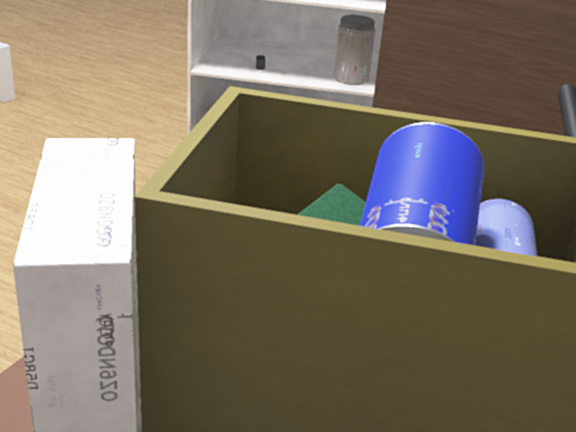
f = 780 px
1. I want to know how far the box @ [81, 301] is from the camera. (Unit: centimeters) A rough figure will do. Use a full sentence.
The box @ [81, 301] is at a depth of 41 cm.
2. Depth of the spot at [285, 420] from the viewer? (Unit: centimeters) A rough figure will do. Use a full sentence.
From the lens, the spot at [285, 420] is about 52 cm away.
3. Length of the straight line joining the box @ [81, 301] and the spot at [285, 420]? (Unit: centimeters) A rough figure will do. Use a full sentence.
The actual distance between the box @ [81, 301] and the spot at [285, 420] is close to 18 cm.
4. What distance separates the spot at [199, 143] from the spot at [299, 204]? (Unit: centimeters) A rough figure will do. Use a full sentence.
The estimated distance from the spot at [299, 204] to the spot at [199, 143] is 15 cm.
5. Which one's further back, the spot at [560, 293] or the spot at [299, 204]? Use a full sentence.
Comparing the spot at [299, 204] and the spot at [560, 293], the more distant object is the spot at [299, 204].
6. What's the distance to the spot at [463, 240] from the camera position? (Unit: centimeters) A rough figure will do. Use a full sentence.
From the viewpoint of this photo, the spot at [463, 240] is 46 cm away.
7. I'd like the distance from the camera to the spot at [199, 143]. (Unit: centimeters) A rough figure will do. Use a full sentence.
The depth of the spot at [199, 143] is 53 cm.
8. distance from camera to the spot at [251, 86]? (Unit: centimeters) A rough figure will do. Use a full sentence.
The spot at [251, 86] lies at roughly 216 cm from the camera.
